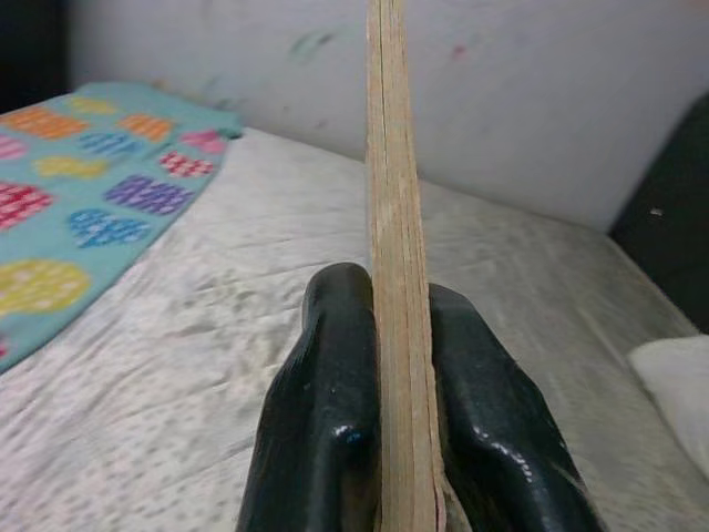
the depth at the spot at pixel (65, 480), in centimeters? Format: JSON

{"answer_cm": 41.7}

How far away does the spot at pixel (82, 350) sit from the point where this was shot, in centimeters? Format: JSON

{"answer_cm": 54.1}

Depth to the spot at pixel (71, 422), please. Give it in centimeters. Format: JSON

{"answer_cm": 46.3}

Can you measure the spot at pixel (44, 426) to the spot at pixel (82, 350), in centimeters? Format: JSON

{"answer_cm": 10.8}

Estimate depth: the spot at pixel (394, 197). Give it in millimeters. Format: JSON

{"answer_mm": 84}

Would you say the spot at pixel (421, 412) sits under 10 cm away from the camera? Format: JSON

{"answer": true}

